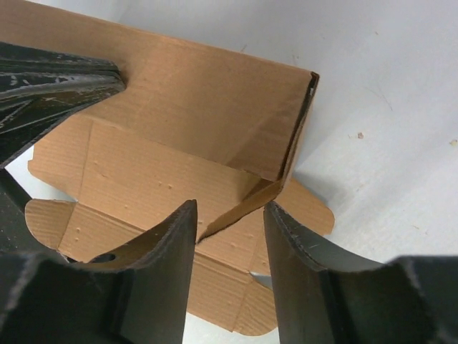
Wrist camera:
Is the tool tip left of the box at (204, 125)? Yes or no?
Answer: no
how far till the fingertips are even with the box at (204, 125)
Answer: Roughly 0.4in.
